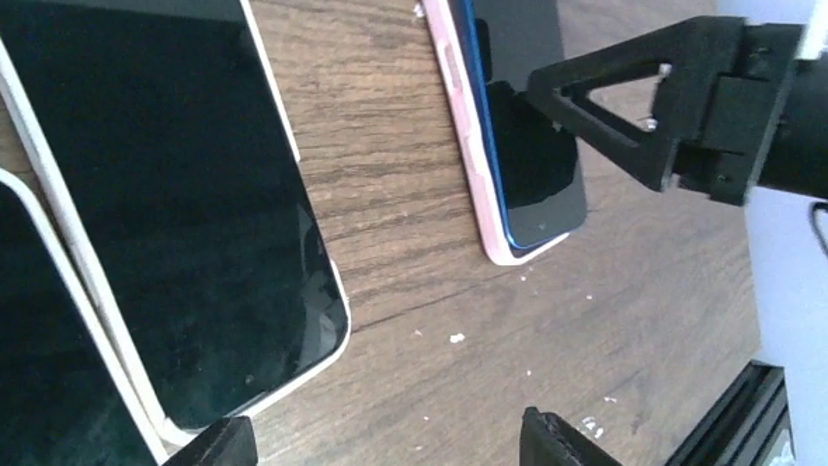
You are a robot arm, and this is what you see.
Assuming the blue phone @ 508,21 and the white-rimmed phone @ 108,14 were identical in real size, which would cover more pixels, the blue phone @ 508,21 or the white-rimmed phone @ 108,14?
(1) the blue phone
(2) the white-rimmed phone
2
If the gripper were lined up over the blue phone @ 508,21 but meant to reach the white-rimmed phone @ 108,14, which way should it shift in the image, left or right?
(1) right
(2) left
2
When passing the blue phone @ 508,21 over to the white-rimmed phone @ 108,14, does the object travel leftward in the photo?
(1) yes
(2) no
1
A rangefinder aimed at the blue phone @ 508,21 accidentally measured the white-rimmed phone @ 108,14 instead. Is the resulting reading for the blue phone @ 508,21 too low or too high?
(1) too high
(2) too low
2
